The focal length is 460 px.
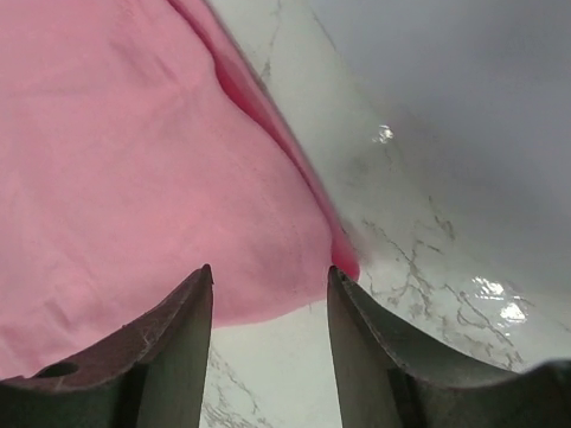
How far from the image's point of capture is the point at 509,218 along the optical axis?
0.429ft

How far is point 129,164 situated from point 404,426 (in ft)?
0.596

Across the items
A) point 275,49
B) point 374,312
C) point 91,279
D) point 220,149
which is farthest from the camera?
point 91,279

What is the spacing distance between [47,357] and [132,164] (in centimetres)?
23.5

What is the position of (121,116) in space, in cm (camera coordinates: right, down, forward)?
(-7.2, -4.3, 20.2)

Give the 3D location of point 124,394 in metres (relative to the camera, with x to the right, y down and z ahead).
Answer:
(-0.022, 0.024, 0.061)

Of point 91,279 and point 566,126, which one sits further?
point 91,279

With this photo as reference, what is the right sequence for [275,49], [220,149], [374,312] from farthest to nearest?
1. [220,149]
2. [275,49]
3. [374,312]

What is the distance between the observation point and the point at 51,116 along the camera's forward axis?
0.230 m

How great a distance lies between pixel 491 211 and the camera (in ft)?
0.436

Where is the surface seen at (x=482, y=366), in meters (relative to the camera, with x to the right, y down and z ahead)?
(0.032, 0.025, 0.074)

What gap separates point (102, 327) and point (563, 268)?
257 mm

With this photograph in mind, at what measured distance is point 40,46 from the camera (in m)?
0.213

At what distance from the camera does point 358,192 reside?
6.07 inches

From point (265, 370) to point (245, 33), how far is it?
0.149 m

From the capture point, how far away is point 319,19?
138 millimetres

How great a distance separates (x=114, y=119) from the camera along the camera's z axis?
0.205m

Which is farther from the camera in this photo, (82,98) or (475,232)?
(82,98)

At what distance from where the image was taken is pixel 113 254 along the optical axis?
0.249 m

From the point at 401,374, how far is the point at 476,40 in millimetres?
89

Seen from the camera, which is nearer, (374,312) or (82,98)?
(374,312)

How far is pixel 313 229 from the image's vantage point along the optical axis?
0.169 metres

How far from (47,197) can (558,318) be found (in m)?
0.254
